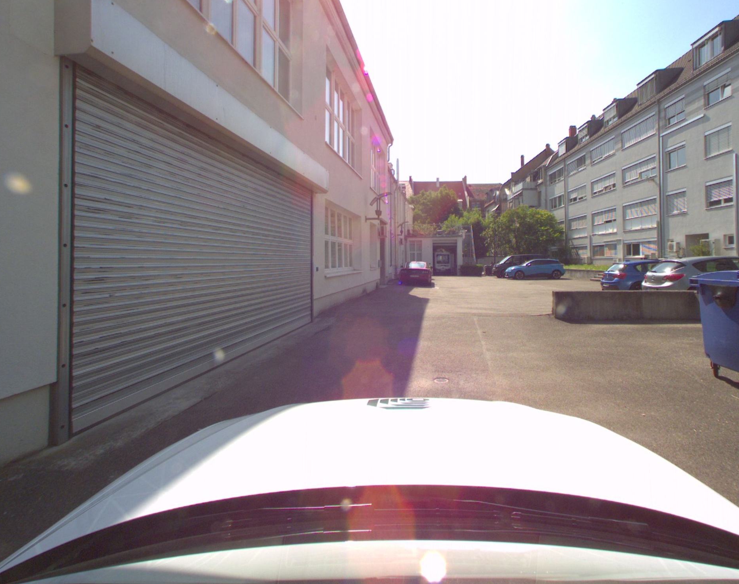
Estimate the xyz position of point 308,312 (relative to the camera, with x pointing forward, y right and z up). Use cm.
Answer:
(939, -144, -45)

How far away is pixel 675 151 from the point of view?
25.1 metres

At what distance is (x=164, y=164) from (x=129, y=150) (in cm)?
49

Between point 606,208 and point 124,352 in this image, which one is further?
point 606,208

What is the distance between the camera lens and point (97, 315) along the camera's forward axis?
3758 millimetres

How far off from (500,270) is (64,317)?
30617 millimetres

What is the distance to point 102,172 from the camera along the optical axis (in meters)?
3.69

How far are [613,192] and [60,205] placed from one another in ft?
125

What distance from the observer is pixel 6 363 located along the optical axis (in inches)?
119

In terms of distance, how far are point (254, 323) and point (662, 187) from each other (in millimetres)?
30399

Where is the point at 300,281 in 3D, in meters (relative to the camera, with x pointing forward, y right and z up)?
(8.84, -1.53, 0.27)

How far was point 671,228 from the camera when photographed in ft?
81.6

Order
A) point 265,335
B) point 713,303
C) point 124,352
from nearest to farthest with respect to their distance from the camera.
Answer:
point 124,352 < point 713,303 < point 265,335

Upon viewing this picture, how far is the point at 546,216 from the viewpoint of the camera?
40494 mm

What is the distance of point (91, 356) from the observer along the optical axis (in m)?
3.71

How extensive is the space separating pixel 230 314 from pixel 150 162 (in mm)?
2441

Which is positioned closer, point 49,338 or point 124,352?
point 49,338

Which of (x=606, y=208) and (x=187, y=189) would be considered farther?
(x=606, y=208)

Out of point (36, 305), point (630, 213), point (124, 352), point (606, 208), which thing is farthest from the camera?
point (606, 208)

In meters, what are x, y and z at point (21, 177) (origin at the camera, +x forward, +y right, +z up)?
(3.00, -2.63, 0.87)

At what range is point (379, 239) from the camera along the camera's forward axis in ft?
63.5

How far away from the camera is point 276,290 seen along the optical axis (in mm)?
7593

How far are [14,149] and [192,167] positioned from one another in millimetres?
2104
